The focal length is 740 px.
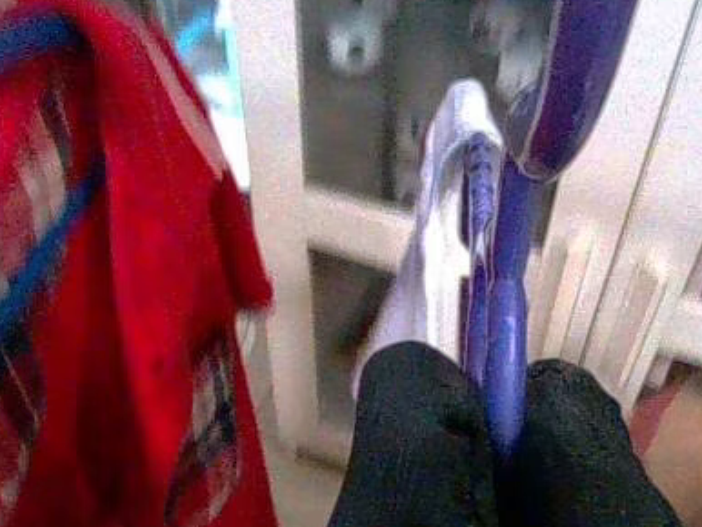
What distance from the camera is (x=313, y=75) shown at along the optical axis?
726 mm

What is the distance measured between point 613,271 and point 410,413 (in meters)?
0.597

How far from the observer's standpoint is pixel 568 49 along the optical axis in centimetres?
6.3

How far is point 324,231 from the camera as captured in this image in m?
0.789

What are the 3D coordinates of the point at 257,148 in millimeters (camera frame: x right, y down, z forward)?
(-89, -112, 737)

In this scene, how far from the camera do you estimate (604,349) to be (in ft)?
2.224

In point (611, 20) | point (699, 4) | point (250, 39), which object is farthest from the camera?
point (250, 39)

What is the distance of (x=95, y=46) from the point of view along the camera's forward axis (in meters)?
0.259

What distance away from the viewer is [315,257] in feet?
2.769

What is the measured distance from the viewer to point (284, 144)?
29.04 inches

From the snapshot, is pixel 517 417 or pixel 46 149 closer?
pixel 517 417

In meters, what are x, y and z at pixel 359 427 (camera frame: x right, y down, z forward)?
(0.001, 0.018, 0.078)

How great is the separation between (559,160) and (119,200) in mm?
240

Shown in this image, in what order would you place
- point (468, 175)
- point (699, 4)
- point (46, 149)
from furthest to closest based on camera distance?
point (699, 4), point (46, 149), point (468, 175)

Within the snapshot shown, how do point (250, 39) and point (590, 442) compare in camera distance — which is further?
point (250, 39)

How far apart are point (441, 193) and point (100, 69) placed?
0.169 meters

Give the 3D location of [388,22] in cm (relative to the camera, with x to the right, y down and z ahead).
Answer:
(3.9, -23.6, 73.4)

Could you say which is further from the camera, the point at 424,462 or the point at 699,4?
the point at 699,4

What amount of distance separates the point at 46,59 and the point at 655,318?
553 millimetres

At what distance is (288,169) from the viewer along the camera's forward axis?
2.483ft

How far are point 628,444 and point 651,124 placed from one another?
534mm

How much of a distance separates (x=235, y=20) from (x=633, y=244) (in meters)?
0.398

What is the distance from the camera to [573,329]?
26.74 inches
